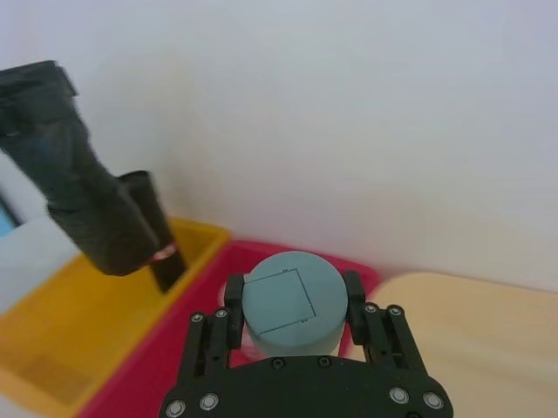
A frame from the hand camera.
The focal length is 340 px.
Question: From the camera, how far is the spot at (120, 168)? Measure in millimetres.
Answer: 474 millimetres.

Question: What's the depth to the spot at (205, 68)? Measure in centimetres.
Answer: 31.2 centimetres.

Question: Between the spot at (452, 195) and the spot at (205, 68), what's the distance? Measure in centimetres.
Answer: 24.0 centimetres.

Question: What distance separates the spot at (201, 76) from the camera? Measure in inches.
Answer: 12.6 inches.

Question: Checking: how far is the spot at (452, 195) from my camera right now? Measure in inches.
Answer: 10.6 inches.

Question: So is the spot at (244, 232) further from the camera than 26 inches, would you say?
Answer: No.

